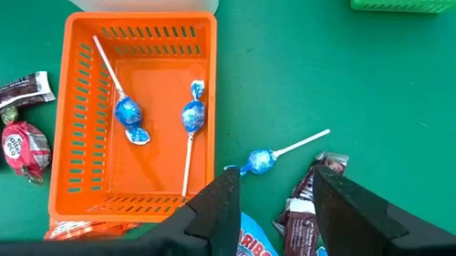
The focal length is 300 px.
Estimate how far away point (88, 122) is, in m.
0.24
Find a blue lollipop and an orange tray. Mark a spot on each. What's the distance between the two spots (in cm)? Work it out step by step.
Blue lollipop: at (263, 158), depth ≈ 24.5 cm
Orange tray: at (117, 178), depth ≈ 25.7 cm
Gap across the image ≈ 12.7 cm
Depth gap = 25.7 − 24.5 = 1.2 cm
Total distance = √(gap across the image² + depth gap²) = √(12.7² + 1.2²) = 12.8 cm
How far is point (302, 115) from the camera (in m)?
0.27
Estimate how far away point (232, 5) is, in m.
0.28
